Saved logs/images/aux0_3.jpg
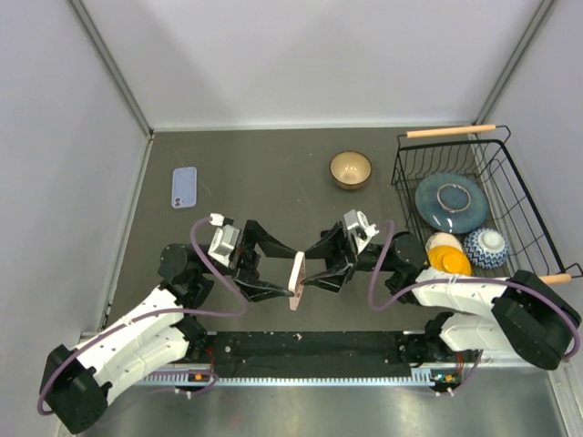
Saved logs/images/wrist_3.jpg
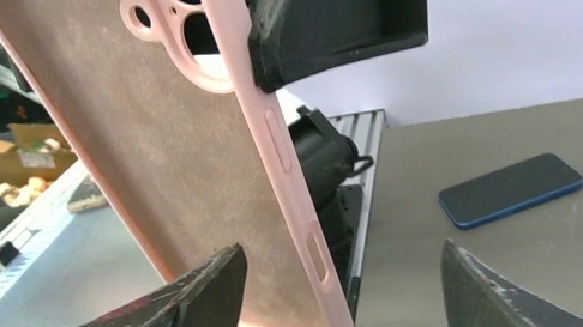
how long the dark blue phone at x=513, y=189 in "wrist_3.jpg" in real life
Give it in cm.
15.0 cm
